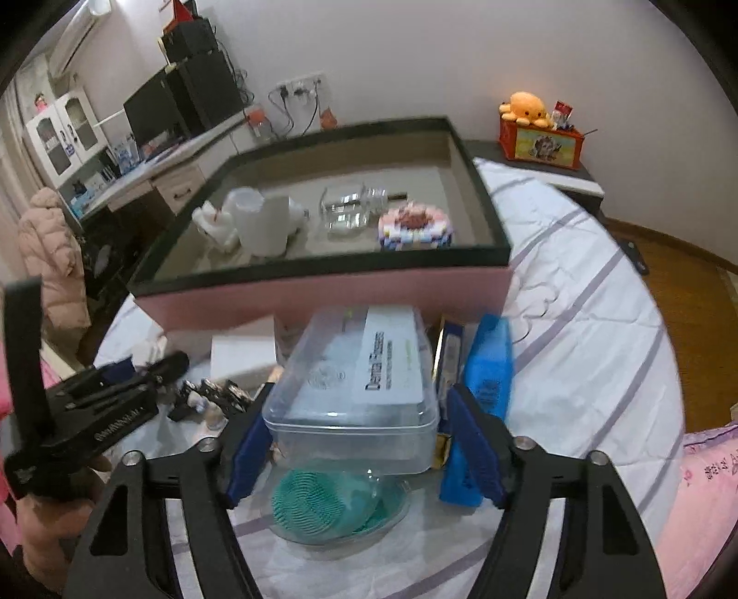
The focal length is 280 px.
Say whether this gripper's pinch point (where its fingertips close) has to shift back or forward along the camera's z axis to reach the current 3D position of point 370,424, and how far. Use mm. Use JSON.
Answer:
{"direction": "back", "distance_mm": 47}

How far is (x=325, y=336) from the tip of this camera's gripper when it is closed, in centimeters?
3.4

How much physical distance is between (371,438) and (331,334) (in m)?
0.06

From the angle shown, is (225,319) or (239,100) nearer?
(225,319)

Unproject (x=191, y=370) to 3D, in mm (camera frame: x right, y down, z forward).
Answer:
(-130, 41, 184)

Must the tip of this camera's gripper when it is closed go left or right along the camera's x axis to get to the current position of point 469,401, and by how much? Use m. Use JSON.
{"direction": "right", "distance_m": 0.036}

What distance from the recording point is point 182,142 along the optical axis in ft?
3.04

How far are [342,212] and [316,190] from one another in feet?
0.30

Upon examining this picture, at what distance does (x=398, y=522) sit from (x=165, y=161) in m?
1.25

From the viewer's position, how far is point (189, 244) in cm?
24.9

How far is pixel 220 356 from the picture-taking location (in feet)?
0.54

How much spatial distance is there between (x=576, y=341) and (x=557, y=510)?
0.10 metres

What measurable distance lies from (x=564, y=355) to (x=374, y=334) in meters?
0.11

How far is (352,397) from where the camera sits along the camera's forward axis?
92 millimetres

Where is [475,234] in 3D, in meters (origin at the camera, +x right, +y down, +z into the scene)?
(0.079, -0.058, 0.185)

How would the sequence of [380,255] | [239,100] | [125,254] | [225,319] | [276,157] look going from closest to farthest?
[380,255] → [225,319] → [276,157] → [239,100] → [125,254]

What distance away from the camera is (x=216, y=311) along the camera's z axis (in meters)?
0.18

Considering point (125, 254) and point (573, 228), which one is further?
point (125, 254)

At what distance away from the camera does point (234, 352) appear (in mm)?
164

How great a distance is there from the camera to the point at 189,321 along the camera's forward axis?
19.9cm

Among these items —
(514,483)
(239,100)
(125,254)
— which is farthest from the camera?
(125,254)

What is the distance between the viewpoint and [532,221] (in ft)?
0.67

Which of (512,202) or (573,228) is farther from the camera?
(512,202)

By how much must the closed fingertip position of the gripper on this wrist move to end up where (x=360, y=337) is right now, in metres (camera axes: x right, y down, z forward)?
(-0.003, -0.027, 0.001)

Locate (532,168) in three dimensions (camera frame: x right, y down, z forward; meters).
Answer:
(0.619, -0.544, 0.808)

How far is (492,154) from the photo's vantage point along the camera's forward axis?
0.90m

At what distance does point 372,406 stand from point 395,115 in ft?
4.25
